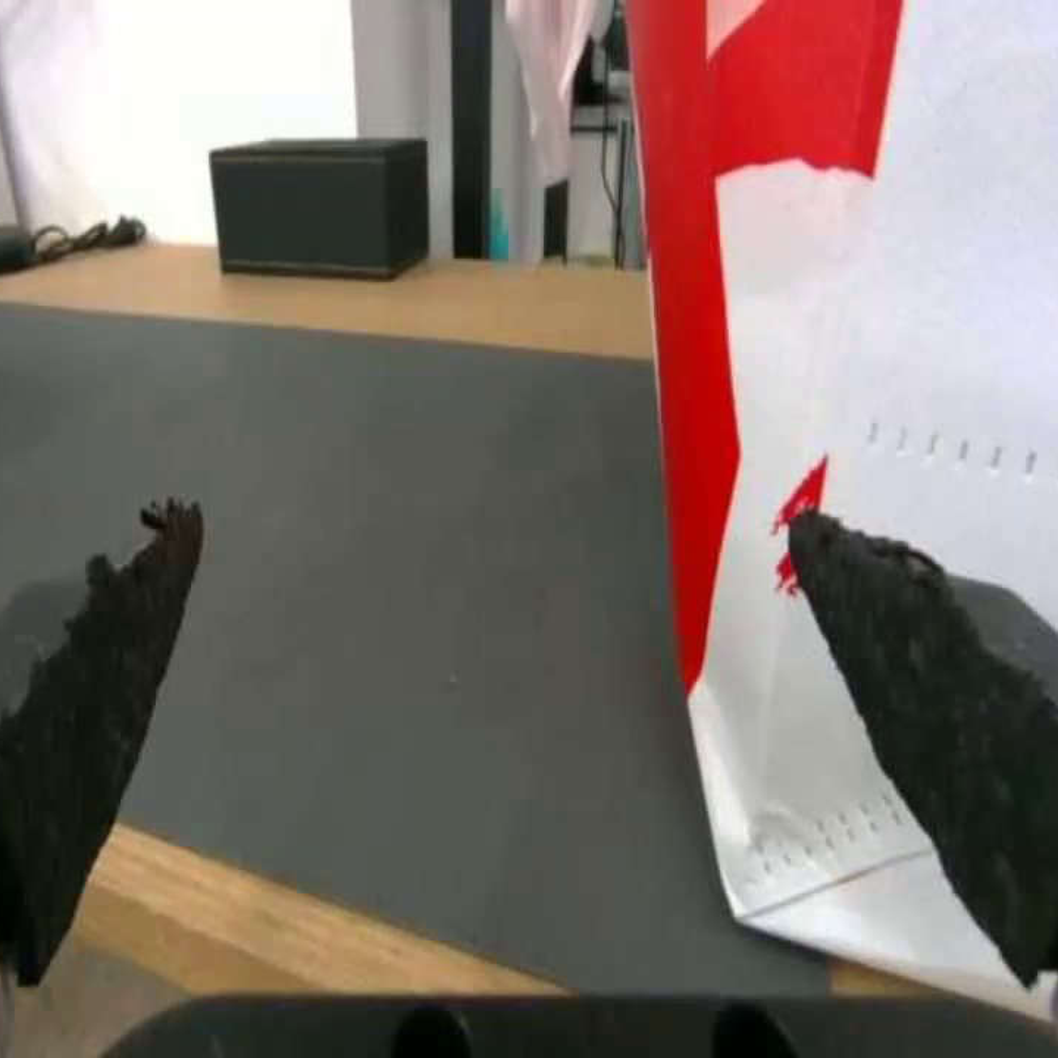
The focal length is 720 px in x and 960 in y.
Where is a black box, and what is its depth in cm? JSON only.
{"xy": [307, 207], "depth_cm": 73.0}
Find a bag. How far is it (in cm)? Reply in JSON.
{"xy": [895, 185], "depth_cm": 13.6}
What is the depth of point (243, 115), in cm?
86.0
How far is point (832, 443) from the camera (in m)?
0.154
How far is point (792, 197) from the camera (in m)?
0.150
